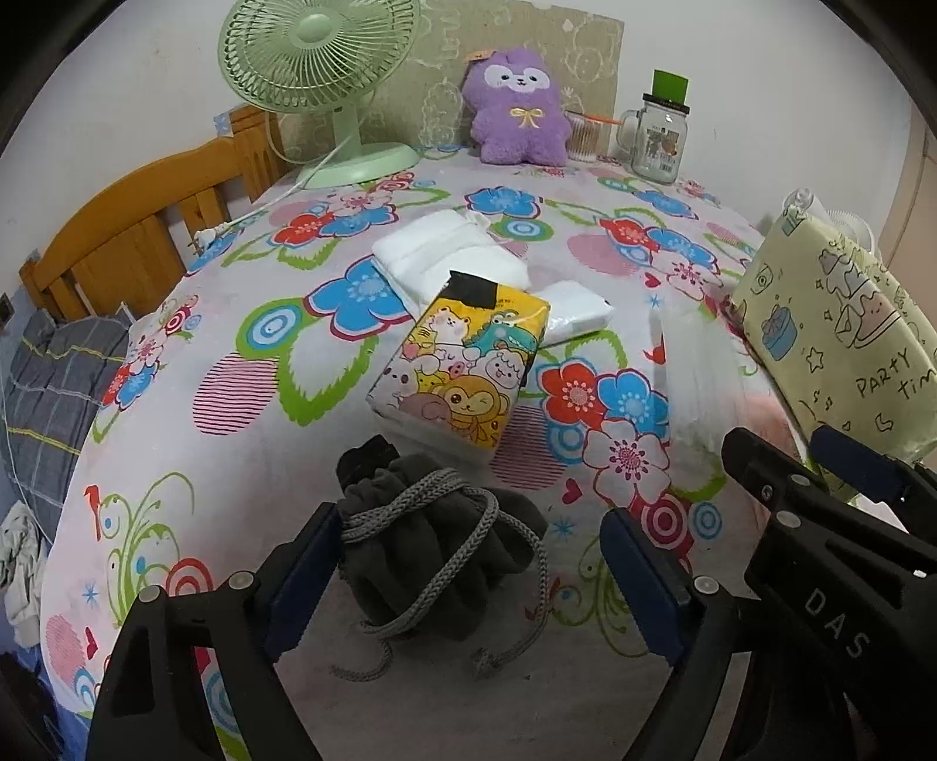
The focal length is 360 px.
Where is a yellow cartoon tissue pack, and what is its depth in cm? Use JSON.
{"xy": [463, 380], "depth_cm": 13.0}
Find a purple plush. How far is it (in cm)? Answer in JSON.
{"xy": [518, 104], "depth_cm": 33.8}
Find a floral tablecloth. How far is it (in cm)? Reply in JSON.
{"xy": [235, 421], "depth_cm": 15.2}
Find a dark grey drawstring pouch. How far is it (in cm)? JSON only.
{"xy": [434, 557], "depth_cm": 8.8}
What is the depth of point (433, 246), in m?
0.198
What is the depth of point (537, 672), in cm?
9.4
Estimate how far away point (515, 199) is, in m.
0.307
